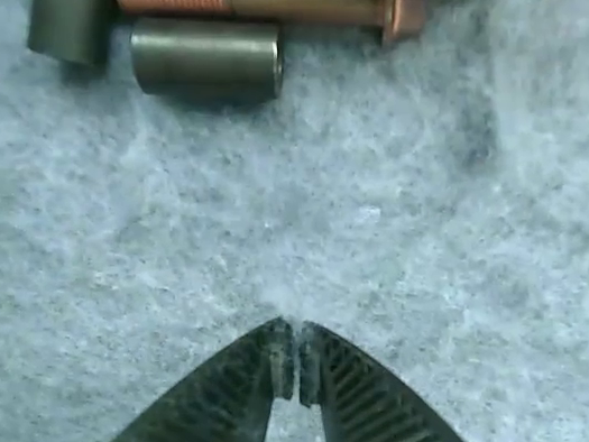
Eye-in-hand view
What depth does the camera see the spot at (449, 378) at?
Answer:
14.6 centimetres
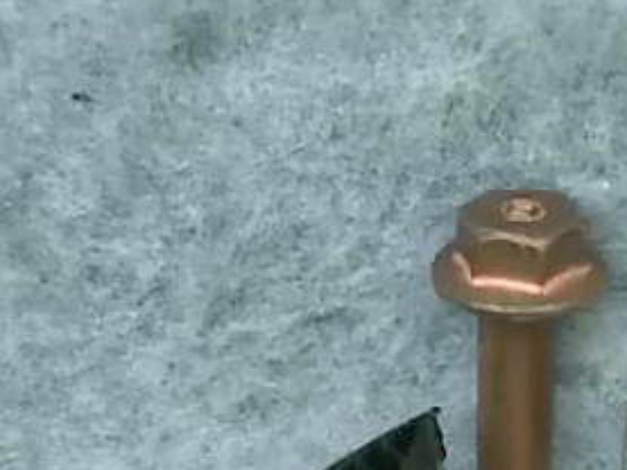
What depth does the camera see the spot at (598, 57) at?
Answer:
11.5 centimetres
